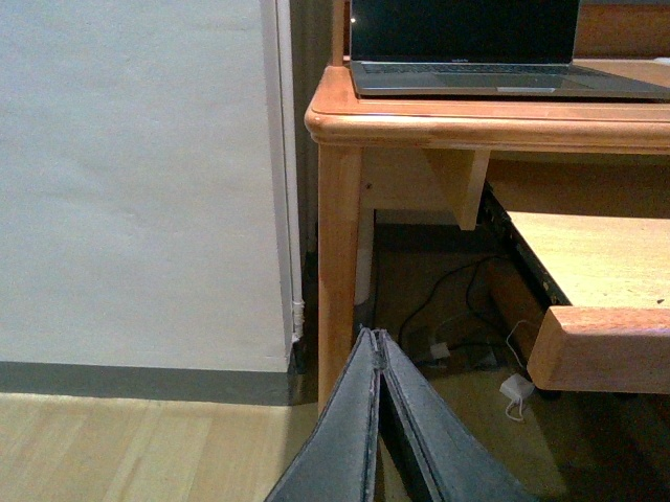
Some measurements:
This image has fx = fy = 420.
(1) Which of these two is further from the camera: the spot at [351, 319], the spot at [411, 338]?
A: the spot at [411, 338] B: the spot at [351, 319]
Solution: A
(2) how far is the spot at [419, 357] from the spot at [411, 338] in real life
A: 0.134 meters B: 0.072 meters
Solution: B
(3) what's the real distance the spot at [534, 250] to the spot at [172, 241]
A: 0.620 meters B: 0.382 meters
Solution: A
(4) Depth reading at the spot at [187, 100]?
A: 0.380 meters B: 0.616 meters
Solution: B
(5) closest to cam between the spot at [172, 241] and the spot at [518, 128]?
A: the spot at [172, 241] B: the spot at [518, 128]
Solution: B
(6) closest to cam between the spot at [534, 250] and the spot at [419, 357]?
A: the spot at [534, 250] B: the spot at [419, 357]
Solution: A
